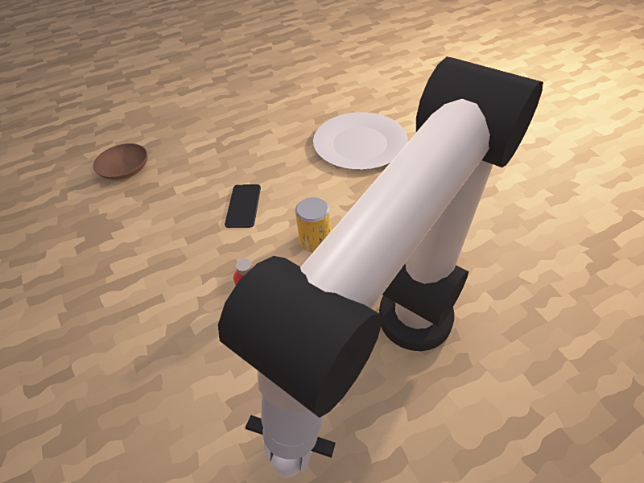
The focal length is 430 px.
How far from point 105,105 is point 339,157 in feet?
2.81

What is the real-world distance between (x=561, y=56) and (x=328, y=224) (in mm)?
1161

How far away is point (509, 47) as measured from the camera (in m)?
1.55

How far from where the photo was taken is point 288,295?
0.38 m

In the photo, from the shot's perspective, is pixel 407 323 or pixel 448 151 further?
pixel 407 323

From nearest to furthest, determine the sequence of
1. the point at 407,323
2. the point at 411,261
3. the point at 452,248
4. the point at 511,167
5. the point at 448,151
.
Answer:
the point at 448,151, the point at 452,248, the point at 411,261, the point at 407,323, the point at 511,167

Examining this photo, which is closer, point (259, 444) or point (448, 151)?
point (448, 151)

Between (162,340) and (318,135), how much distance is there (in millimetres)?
707

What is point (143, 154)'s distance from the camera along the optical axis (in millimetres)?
1218

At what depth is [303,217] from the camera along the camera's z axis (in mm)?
896

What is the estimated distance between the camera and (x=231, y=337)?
0.40 meters

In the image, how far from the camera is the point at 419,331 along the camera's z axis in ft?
2.60

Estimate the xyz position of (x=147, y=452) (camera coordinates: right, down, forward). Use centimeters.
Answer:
(-29.2, 35.3, 71.5)

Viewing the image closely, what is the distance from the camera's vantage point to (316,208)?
91.2 cm

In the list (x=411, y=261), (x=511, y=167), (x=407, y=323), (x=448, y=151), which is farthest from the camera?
(x=511, y=167)

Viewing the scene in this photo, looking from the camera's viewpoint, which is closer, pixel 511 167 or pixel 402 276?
pixel 402 276

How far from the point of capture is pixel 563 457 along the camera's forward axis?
67.5 cm

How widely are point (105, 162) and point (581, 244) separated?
124.2cm

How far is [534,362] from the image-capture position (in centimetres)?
77.8

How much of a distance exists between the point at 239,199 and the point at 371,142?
0.42 metres

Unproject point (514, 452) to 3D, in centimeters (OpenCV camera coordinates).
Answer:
(30.9, 33.8, 68.4)

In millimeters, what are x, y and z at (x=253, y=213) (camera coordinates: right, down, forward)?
(-170, -69, 1055)

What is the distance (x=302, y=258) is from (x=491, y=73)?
22.45 inches
